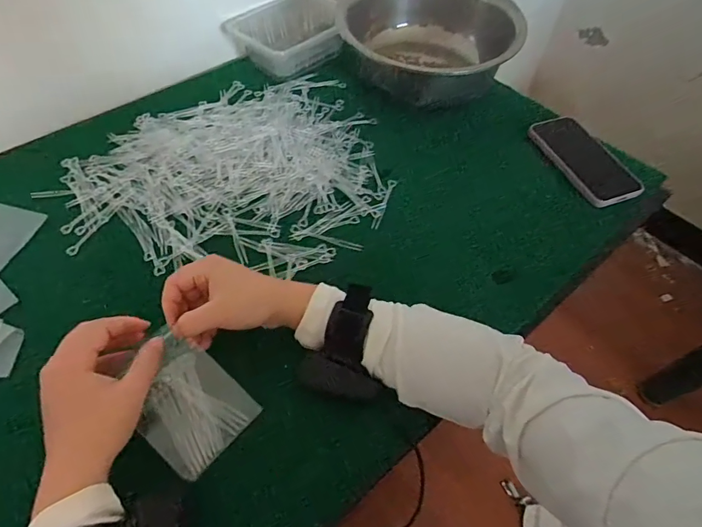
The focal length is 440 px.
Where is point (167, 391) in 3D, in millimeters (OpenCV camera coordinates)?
(-157, 110, 378)

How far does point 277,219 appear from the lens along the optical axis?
1.714ft

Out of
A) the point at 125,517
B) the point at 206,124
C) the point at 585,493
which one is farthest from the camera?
the point at 206,124

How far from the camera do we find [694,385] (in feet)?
3.714

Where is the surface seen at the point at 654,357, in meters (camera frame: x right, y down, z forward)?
(0.799, 0.247, 1.158)

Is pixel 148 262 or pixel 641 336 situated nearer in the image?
pixel 148 262

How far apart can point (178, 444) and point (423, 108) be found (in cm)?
52.9

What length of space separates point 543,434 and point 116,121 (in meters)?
0.644

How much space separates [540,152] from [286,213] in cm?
36.0

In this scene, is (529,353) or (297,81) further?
(297,81)

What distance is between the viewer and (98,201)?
53.0cm

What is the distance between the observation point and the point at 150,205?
1.721 feet

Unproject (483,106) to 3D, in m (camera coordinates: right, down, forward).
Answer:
(0.192, -0.227, 0.636)

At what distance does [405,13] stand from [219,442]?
640 millimetres

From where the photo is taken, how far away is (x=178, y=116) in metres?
0.620

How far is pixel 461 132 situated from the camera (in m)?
0.664

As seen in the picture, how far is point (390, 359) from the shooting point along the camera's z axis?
37.4 centimetres

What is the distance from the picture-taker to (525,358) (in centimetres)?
35.8

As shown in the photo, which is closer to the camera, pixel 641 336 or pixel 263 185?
pixel 263 185

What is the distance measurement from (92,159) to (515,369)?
561 millimetres

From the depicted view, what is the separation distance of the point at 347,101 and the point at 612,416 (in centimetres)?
52.6

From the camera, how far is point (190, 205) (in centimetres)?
52.4

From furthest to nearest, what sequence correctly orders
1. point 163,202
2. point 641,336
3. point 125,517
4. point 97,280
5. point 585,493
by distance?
point 641,336, point 163,202, point 97,280, point 125,517, point 585,493
